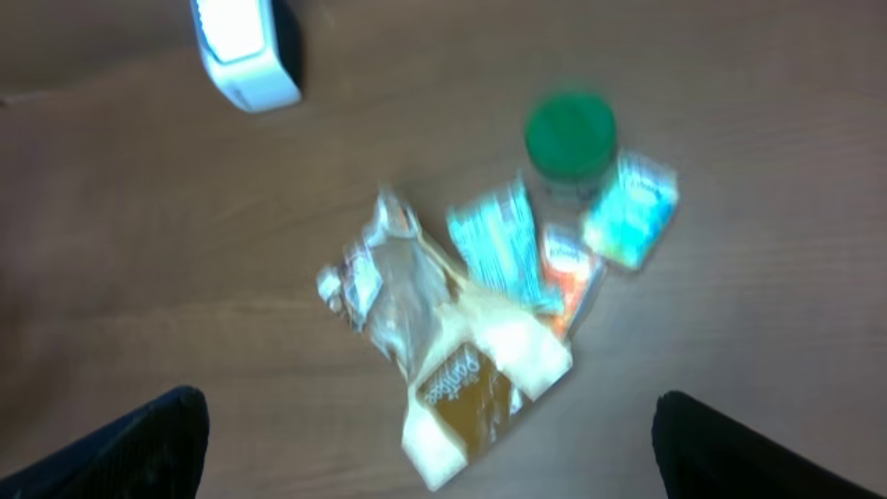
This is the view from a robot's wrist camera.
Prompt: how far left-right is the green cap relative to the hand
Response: Right: 9.6 centimeters.

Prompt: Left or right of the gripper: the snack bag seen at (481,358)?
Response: Right.

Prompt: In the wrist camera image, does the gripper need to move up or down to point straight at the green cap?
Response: Up.

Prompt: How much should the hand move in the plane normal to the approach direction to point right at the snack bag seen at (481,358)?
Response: Right: 2.9 centimeters, down: 13.9 centimeters.

